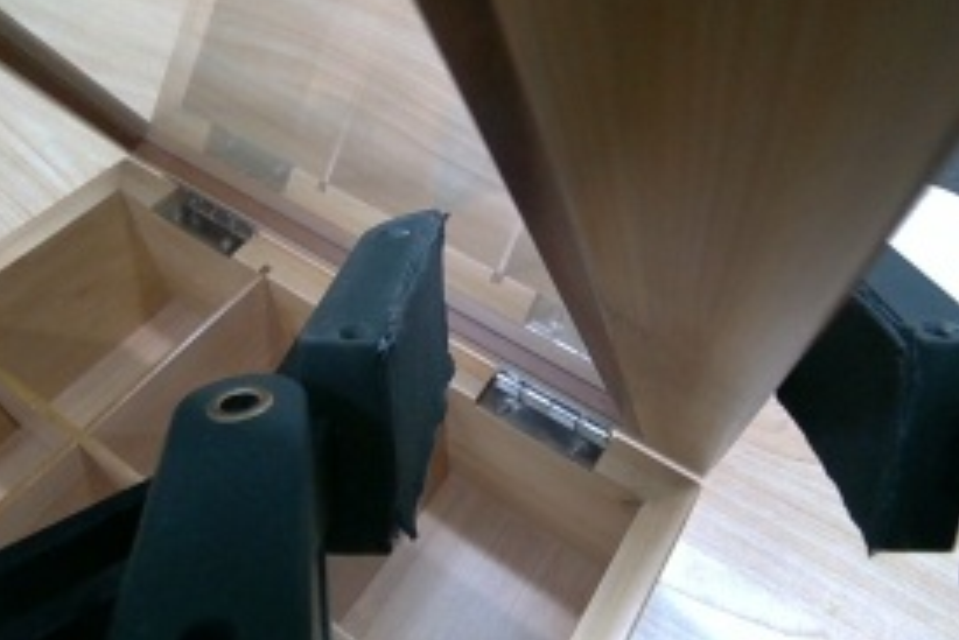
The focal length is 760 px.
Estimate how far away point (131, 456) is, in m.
0.223
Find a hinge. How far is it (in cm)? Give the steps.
Pixel: (516, 400)
Opposite edges: (491, 386), (604, 449)
Span in the image = sqrt((604 - 491)^2 + (449 - 386)^2) = 129 px
Real span: about 3.7 cm
Depth = focal length * real span / span in the image = 760 * 3.7 / 129 = 21.8 cm
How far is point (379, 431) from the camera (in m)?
0.072
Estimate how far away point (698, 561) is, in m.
0.265
